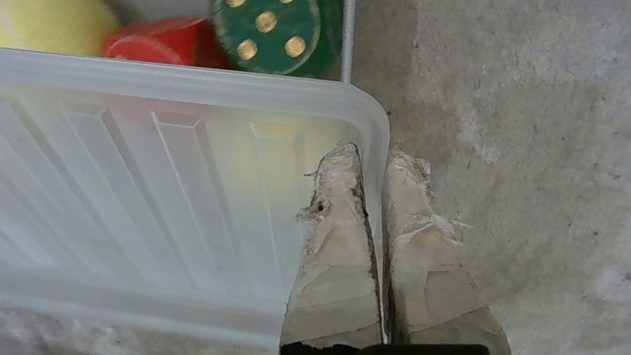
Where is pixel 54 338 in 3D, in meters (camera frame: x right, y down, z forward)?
(-0.275, 0.171, 0.420)

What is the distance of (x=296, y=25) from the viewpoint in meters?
0.165

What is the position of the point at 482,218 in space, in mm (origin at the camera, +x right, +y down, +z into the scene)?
(110, 27, 251)

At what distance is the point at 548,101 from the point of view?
20.8 cm

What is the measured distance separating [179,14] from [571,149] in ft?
0.788

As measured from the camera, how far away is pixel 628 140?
20.9 centimetres

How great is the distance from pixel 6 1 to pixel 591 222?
33.7 cm

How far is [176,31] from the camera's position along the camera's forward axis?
0.611ft

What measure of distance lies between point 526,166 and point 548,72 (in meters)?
0.056

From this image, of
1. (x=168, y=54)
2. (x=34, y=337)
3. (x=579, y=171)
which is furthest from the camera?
(x=34, y=337)

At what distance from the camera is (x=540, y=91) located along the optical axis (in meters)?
0.206

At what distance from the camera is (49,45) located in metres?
0.187

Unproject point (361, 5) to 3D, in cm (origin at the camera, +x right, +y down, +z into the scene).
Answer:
(2.4, -8.9, 20.2)

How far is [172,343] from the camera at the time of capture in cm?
38.8

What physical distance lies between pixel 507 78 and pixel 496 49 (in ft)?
0.056

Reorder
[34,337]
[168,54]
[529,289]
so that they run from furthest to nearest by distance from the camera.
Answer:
1. [34,337]
2. [529,289]
3. [168,54]

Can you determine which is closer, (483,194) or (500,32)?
(500,32)

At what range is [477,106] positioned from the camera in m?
0.217

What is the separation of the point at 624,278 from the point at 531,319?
6.9 cm

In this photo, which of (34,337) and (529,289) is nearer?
(529,289)

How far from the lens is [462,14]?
0.645 feet

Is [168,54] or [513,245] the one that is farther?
[513,245]

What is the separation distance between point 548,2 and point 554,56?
2.7cm
